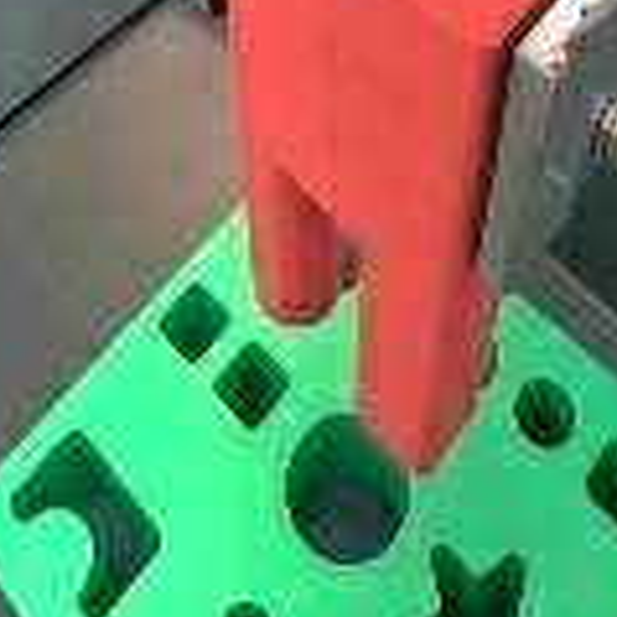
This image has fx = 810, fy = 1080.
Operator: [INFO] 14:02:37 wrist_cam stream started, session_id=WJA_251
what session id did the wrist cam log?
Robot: The session id is WJA_251.
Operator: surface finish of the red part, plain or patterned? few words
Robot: Plain, solid colour
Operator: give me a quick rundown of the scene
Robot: A red part with two prongs pointing down is above a green board with round, square and irregular holes. The board sits on a grey-brown surface, with grey hardware at the upper right.
Operator: Who is nearer to the camera, the spot at pixel (142, 101) or the spot at pixel (106, 588)? Tell me briefly.
Robot: I'd say the spot at pixel (106, 588).
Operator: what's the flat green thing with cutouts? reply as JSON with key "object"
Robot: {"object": "board with shaped holes"}
Operator: Which is farther out, the spot at pixel (267, 308) or the board at (220, 526)? Tell me briefly.
Robot: I'd go with the board at (220, 526).
